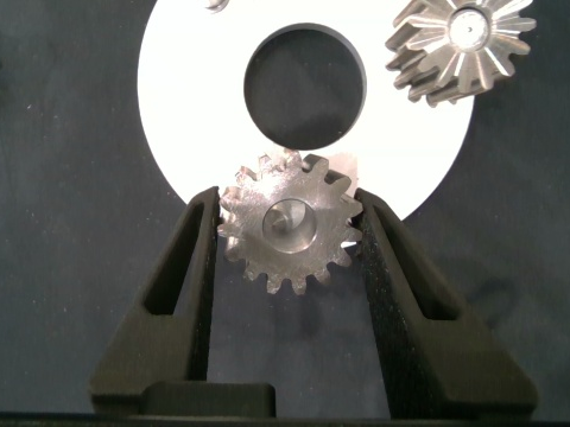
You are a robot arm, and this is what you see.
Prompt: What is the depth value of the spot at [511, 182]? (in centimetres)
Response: 18.0

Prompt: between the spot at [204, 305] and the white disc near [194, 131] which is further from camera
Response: white disc near [194, 131]

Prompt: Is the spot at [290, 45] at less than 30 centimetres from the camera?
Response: Yes

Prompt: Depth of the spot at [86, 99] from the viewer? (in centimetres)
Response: 16.1

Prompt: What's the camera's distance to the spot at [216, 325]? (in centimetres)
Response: 18.0

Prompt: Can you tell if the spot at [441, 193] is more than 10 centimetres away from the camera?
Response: Yes

